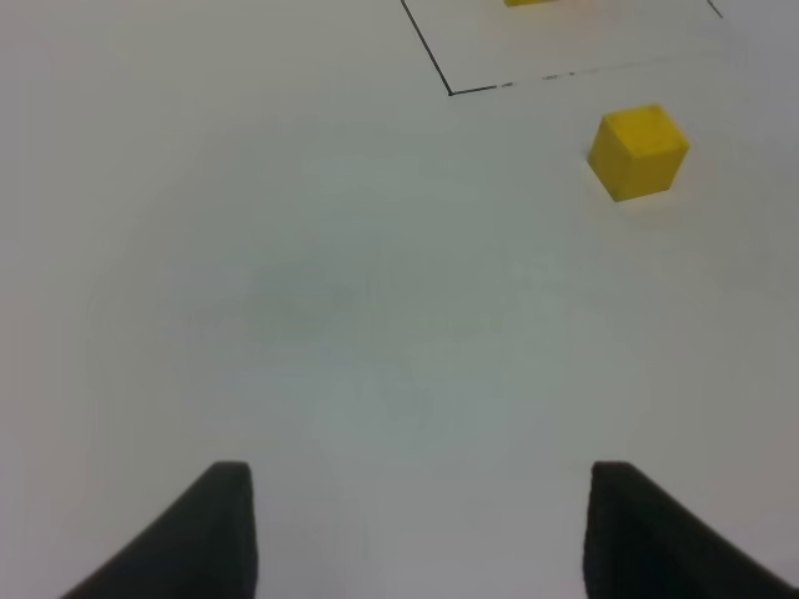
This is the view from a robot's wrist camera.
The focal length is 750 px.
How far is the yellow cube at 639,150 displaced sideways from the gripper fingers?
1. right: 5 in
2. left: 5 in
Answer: 1
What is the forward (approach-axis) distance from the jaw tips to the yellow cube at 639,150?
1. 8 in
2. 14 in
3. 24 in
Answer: 2
